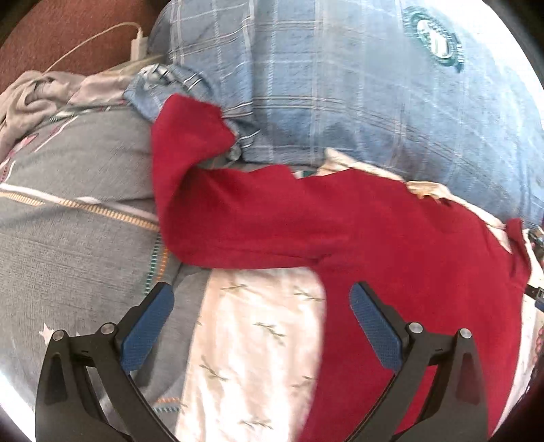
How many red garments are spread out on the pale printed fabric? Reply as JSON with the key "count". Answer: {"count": 1}
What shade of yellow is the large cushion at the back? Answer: It isn't yellow; it's blue.
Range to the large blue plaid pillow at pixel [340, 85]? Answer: about 26.3 cm
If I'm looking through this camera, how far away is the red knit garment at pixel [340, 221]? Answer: about 20.4 cm
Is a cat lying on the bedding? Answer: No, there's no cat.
